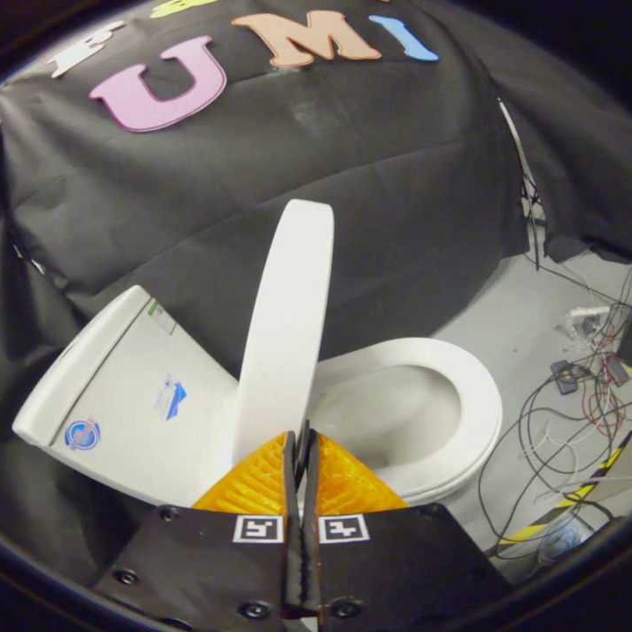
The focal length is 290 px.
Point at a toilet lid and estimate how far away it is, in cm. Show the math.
Position in the image: (288, 314)
Edge pixels: (250, 327), (320, 341)
Apparent size = √((320 - 250)² + (341 - 327)²) = 71 px
True size ≈ 3.2 cm
Distance from the camera = focal length · true size / apparent size = 290 · 3.2 / 71 = 13.1 cm
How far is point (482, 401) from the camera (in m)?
0.352
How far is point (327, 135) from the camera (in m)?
0.551
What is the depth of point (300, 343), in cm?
12.9
